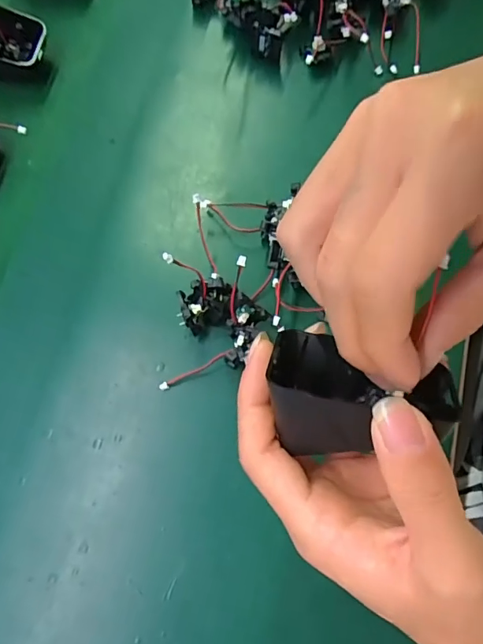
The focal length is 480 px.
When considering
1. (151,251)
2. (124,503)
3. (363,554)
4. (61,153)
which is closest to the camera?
(363,554)

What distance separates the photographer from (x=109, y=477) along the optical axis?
0.27m

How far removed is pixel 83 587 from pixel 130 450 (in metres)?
0.08

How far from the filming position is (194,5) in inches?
15.08

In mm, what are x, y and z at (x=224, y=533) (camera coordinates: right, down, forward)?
(-10, 119, 259)

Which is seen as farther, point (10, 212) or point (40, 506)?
point (10, 212)

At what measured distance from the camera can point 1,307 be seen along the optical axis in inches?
12.58

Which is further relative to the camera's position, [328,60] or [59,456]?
[328,60]

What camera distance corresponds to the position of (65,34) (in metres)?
0.41

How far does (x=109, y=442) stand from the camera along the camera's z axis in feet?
0.91

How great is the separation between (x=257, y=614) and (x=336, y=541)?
11.2 centimetres

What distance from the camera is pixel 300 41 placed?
0.37 metres

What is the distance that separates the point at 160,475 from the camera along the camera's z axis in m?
0.27

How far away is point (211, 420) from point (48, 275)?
0.478ft

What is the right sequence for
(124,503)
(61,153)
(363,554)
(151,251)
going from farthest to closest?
(61,153) → (151,251) → (124,503) → (363,554)

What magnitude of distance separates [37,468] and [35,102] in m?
0.27

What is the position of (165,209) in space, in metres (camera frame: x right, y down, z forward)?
(-0.051, -0.074, 0.328)

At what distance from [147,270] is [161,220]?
36mm

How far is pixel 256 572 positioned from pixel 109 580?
0.267 feet

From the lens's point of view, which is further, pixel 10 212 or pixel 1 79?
pixel 1 79

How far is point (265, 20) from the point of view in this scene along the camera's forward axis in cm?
34.9

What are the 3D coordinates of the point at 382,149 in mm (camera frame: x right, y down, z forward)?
(41, -49, 140)

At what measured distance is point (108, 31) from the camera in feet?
1.34
